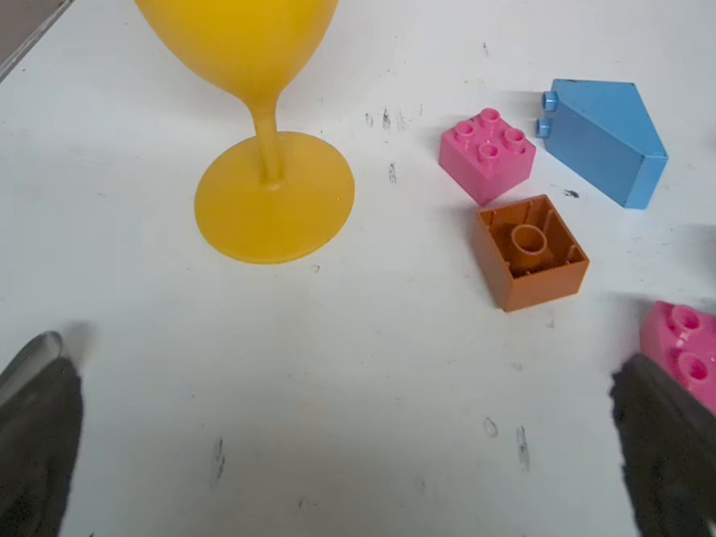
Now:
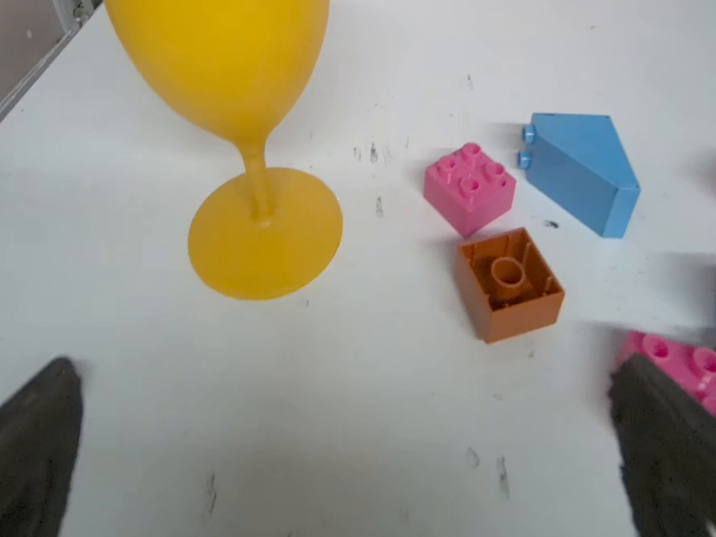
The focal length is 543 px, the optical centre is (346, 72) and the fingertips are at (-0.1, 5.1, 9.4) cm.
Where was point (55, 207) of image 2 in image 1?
[57, 168]
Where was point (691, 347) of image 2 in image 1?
out of view
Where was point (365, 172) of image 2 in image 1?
[378, 138]
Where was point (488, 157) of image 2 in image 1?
[507, 124]
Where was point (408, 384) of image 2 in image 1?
[423, 351]
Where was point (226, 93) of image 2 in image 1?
[238, 41]
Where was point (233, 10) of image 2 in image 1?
out of view
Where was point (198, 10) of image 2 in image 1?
out of view
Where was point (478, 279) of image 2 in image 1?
[497, 246]
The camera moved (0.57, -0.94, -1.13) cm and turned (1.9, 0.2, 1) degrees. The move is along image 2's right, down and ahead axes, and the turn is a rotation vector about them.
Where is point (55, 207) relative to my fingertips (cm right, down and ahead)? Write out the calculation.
Match in image 1: (57, 168)
Lens distortion: small, but non-square pixels can throw off triangulation
Depth ~ 28.3 cm
Right of the camera ~ -15.2 cm
Down from the camera ~ 6.6 cm
From the fingertips = (right, down, depth) - fingertips = (-15.2, 6.6, 28.3) - (-0.1, 5.1, 9.4) = (-15.1, 1.5, 18.9) cm
Would closing now pinch that exact spot? no
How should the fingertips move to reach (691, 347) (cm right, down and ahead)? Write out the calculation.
Match in image 1: out of view, so can't triangulate
Depth ~ 19.6 cm
Right of the camera ~ 12.5 cm
Down from the camera ~ 9.3 cm
From the fingertips = (right, down, depth) - fingertips = (12.5, 9.3, 19.6) - (-0.1, 5.1, 9.4) = (12.6, 4.2, 10.2) cm
Would closing now pinch that exact spot? no
